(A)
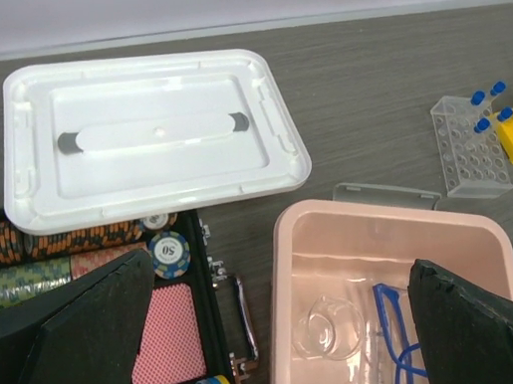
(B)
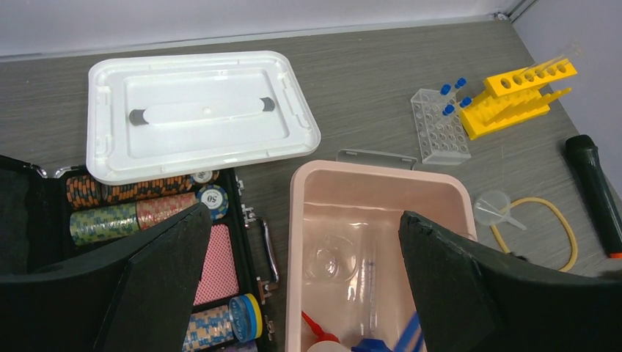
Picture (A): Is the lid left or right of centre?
left
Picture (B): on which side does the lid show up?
left
